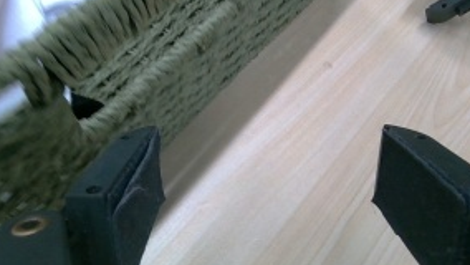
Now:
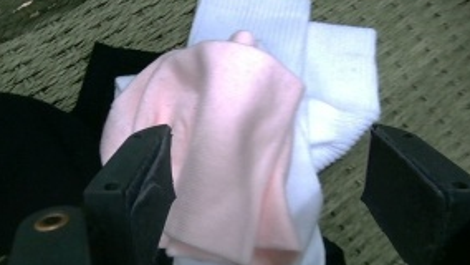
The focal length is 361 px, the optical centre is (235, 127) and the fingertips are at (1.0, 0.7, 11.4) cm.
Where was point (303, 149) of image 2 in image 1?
[32, 11]
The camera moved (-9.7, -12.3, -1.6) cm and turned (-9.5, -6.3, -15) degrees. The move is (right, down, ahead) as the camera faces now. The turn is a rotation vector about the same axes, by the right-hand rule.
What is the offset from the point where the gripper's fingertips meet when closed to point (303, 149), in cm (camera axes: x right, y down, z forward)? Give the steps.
In image 1: (32, 11)
Lens distortion: small
Without the rotation = (32, 11) rotated by (9.5, 6.3, 15) degrees = (112, -97)
Parallax in y = -97 - 149 = -246 px
Pixels from centre = -97 - 127 = -224 px
Depth = (focal length * move down - pixels from centre * move ahead) / parallax = (361 * (-12.3) - (-224) * (-1.6)) / (-246) = (-4440.3 - 358.4) / (-246) = -4798.7 / (-246) = 19.5 cm
Right of the camera = (x - centre x) * depth / focal length = (303 - 235) * 19.5 / 361 = 3.7 cm
Down from the camera = (y - centre y) * depth / focal length = (149 - 127) * 19.5 / 361 = 1.2 cm
Offset = (right, down, depth) - fingertips = (3.7, 1.2, 19.5) - (1.0, 0.7, 11.4) = (2.7, 0.5, 8.1) cm
Would the fingertips close on that exact spot? no
